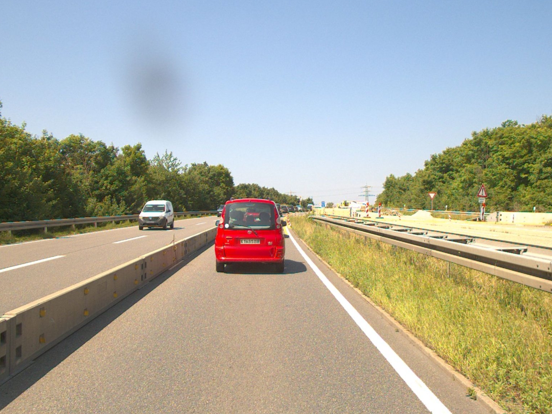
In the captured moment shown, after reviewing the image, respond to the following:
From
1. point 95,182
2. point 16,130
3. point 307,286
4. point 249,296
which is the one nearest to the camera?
point 249,296

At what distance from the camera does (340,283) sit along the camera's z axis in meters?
11.6

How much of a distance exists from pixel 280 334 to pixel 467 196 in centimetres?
6814

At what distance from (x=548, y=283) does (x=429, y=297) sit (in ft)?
7.17

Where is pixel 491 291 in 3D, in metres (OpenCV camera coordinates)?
(2.70, 1.01, 7.36)

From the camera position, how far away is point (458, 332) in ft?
19.8

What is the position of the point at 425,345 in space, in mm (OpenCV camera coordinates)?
(1614, 1419, 6299)

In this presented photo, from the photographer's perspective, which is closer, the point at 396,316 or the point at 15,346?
the point at 15,346

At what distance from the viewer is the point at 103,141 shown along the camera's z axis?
5380 cm

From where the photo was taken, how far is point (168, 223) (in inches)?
1461

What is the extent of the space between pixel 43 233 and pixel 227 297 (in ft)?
66.8

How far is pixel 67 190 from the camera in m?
42.3

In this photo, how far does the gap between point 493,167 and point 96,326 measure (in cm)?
6693

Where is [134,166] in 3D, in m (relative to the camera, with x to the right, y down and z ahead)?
(-15.66, -4.27, 63.98)

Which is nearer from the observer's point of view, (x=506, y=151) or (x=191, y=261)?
(x=191, y=261)

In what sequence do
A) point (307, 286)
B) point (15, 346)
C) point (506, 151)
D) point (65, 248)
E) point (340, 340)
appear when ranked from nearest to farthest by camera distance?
point (15, 346)
point (340, 340)
point (307, 286)
point (65, 248)
point (506, 151)

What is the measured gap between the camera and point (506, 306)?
6.83 m

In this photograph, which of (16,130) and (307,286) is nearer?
(307,286)

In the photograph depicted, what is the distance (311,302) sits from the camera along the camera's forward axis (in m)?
9.24

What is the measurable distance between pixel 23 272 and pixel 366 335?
9.04 m

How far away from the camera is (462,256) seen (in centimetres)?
821

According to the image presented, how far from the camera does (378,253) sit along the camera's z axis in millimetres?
13538

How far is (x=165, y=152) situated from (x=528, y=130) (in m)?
43.3
